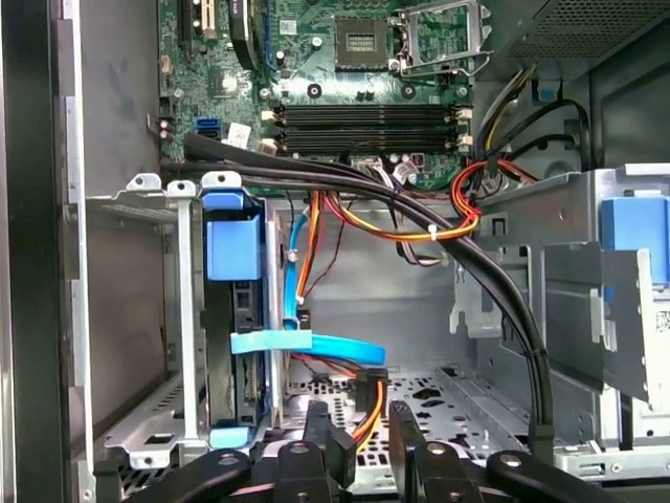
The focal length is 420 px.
Work out whether point <112, 58> or the disk seen at <218, 314> is the more distant one.
a. the disk seen at <218, 314>
b. point <112, 58>
=> b
Let me know how far beyond point <30, 46> point <643, 126> sits along the viewing direction.
a. 19.1cm
b. 12.9cm
=> b
Would you say point <554, 53> or point <22, 260> is farther from the camera?
a. point <22, 260>
b. point <554, 53>
=> b
Can you tell how far point <319, 67> is from the camera?
a. 19.6cm
b. 32.5cm
=> b
At what distance from the camera does point <643, 333> appear?
a. 15.8cm
b. 7.3cm
c. 3.4cm
d. 34.2cm
=> a
Length of the straight line joining point <112, 58> and the disk seen at <218, 314>?
a. 18.1cm
b. 28.7cm
=> a
